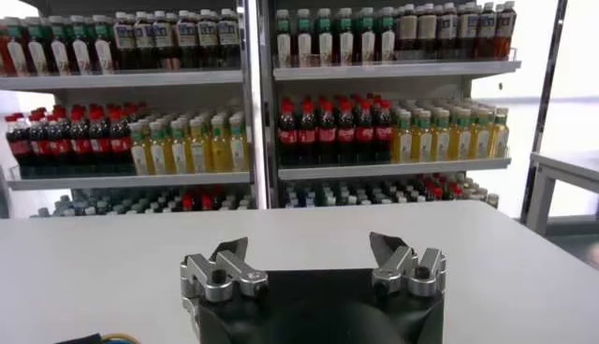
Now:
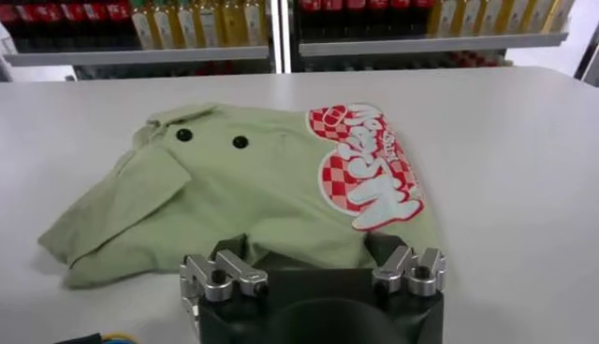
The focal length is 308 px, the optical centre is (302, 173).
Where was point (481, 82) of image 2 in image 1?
[425, 218]
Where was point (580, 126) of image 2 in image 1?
[503, 265]
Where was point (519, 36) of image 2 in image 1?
[471, 161]
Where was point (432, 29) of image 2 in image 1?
[395, 156]
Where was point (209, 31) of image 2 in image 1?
[198, 160]
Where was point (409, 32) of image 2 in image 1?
[375, 158]
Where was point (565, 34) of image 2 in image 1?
[509, 158]
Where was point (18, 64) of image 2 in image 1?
[19, 188]
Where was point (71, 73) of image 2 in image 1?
[68, 195]
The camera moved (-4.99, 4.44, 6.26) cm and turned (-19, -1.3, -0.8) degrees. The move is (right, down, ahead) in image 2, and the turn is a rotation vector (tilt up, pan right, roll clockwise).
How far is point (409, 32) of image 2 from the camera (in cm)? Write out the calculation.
In image 1: (375, 158)
Lens distortion: small
Without the rotation = (375, 158) rotated by (19, 1.3, 0.8) degrees = (389, 51)
Disparity in x = 389 - 409 = -20 px
Pixels from centre = 389 - 302 = 87 px
Depth = (focal length × move right - pixels from centre × move ahead) / disparity = (308 × (-4.99) - 87 × 6.26) / (-20) = (-1536.92 - 544.62) / (-20) = -2081.54 / (-20) = 104.1 cm
